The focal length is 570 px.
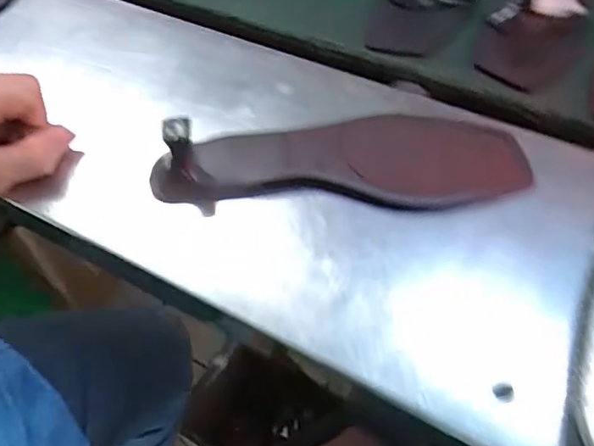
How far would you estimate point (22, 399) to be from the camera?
43.6cm

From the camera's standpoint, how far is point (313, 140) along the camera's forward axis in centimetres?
35.6

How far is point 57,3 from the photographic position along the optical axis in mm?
485

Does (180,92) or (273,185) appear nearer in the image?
(273,185)

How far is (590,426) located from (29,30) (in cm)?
48.7

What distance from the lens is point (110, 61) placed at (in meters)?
0.441

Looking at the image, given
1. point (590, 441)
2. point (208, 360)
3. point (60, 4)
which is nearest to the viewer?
point (590, 441)

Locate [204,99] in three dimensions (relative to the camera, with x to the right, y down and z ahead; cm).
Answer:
(-6.3, -8.4, 38.8)

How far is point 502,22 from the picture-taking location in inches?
17.60

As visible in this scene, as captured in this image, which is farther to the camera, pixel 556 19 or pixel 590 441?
pixel 556 19

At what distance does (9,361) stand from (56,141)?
0.202 m

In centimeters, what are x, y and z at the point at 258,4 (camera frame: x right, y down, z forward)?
(-6.3, -35.4, 92.2)

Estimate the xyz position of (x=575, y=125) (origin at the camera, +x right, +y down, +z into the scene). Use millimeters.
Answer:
(190, -67, 385)

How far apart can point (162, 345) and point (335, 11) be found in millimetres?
650

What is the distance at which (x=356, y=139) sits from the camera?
36.0 cm

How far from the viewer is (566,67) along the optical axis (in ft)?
1.370

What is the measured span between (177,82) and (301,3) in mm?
614

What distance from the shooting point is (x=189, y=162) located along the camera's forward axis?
1.116 ft

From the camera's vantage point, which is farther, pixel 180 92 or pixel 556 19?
pixel 556 19

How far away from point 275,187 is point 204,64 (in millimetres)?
129

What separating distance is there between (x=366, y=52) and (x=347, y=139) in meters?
0.120

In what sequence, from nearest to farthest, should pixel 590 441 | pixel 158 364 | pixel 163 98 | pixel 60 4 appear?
pixel 590 441 → pixel 163 98 → pixel 60 4 → pixel 158 364

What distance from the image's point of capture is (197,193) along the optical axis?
0.350 m
